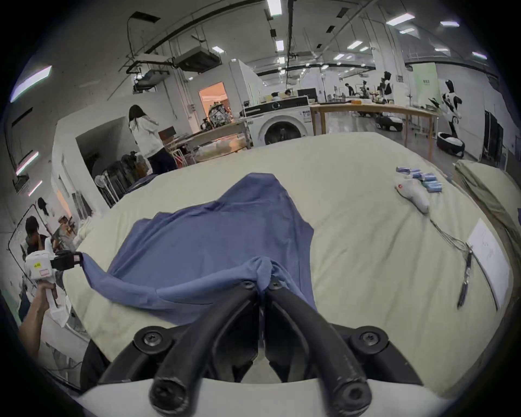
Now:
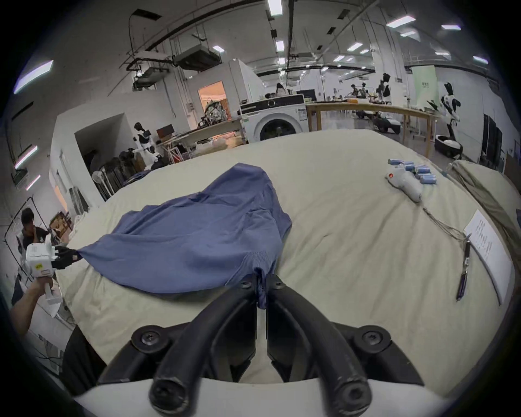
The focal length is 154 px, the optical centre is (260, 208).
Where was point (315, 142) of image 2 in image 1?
[325, 147]
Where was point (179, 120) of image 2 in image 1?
[181, 122]
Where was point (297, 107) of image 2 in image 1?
[301, 109]
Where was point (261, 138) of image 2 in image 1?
[266, 140]
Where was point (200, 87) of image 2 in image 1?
[201, 89]
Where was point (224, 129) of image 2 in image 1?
[228, 131]
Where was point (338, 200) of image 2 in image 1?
[353, 213]
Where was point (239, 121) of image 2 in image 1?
[243, 124]
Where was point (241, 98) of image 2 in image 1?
[243, 99]
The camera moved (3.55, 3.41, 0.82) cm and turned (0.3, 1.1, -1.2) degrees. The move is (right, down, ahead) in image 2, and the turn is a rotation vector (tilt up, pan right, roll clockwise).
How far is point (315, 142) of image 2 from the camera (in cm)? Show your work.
Same point in image 1: (325, 147)
Lens distortion: too large to triangulate
Estimated depth: about 66.5 cm
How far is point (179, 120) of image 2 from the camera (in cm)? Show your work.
Same point in image 1: (181, 122)
Lens distortion: too large to triangulate
Estimated depth: about 487.8 cm
